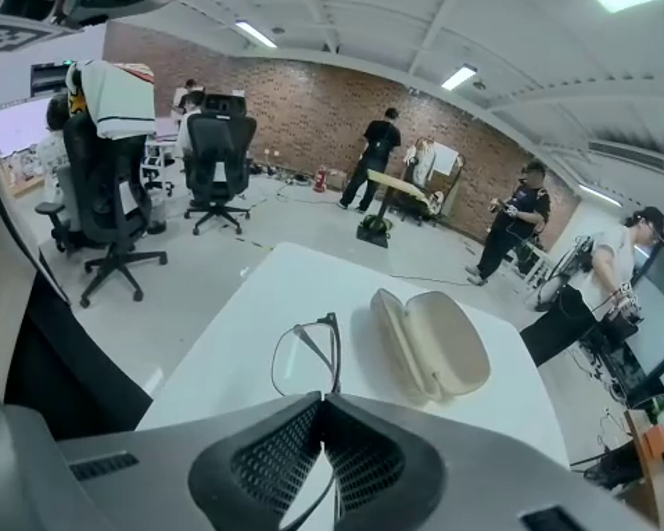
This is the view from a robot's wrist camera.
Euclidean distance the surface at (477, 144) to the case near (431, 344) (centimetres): 509
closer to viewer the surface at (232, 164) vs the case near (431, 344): case near (431, 344)
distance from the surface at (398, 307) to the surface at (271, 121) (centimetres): 522
